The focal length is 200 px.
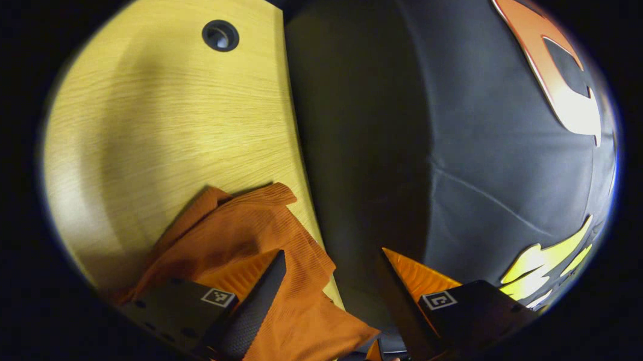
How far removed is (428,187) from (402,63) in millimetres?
161

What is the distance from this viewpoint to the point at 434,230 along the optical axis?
20.9cm

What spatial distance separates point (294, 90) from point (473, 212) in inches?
12.89

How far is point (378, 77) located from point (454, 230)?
0.237 meters

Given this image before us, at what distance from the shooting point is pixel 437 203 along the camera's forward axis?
19.5cm

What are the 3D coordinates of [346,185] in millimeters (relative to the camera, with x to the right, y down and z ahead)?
(36, 9, 276)

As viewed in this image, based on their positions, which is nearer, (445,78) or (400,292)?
(400,292)

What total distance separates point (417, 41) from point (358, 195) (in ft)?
0.786

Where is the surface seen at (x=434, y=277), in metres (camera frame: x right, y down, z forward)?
(0.067, 0.069, 0.088)

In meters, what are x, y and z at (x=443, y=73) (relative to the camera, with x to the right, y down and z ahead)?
(0.122, -0.124, 0.137)

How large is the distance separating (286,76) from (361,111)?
148mm

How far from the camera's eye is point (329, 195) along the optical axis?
1.013 ft

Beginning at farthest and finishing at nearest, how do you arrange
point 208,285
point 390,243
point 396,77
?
point 390,243
point 396,77
point 208,285

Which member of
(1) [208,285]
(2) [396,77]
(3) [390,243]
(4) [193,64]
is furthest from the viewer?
(3) [390,243]

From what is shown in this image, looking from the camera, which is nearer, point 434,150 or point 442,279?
point 442,279

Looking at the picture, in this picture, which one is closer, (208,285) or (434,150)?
(208,285)

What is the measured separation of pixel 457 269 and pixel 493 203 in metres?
0.135

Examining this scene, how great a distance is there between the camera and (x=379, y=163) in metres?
0.226

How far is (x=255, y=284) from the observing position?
92 millimetres

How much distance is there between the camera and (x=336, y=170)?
279 millimetres

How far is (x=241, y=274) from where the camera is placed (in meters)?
0.101

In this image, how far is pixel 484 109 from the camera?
0.439ft

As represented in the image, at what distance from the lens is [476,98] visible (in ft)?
0.436
